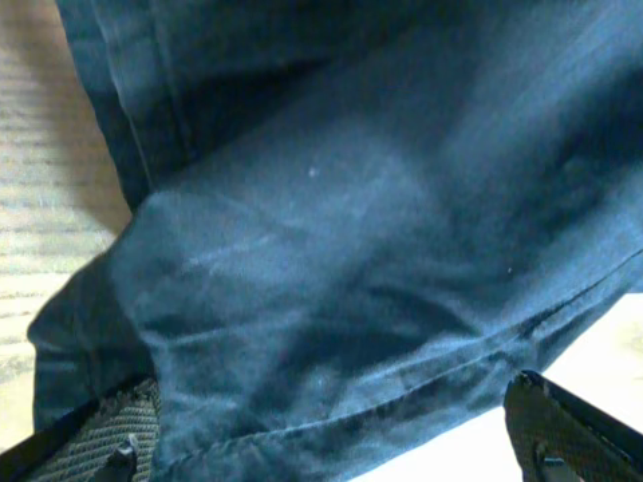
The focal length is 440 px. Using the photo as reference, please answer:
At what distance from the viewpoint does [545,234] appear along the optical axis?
12.1 centimetres

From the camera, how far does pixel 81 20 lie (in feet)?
0.320

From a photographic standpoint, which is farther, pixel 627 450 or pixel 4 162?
pixel 4 162

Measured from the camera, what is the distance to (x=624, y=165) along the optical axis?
120mm

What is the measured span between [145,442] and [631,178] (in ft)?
0.459

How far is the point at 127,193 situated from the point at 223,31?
49mm

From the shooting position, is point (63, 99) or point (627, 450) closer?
point (627, 450)

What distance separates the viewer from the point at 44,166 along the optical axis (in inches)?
4.45

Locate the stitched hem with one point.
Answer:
(350,425)

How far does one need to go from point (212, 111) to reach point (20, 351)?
3.90 inches

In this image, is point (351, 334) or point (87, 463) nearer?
point (87, 463)

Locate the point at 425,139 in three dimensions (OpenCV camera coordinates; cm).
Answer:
(2.6, -2.5, 10.9)

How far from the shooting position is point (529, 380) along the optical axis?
85 mm

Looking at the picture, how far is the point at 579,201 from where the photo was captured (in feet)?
0.397

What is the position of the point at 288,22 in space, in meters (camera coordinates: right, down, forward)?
(-0.008, -0.052, 0.104)

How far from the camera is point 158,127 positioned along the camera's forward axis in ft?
0.367

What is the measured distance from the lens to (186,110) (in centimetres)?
11.1
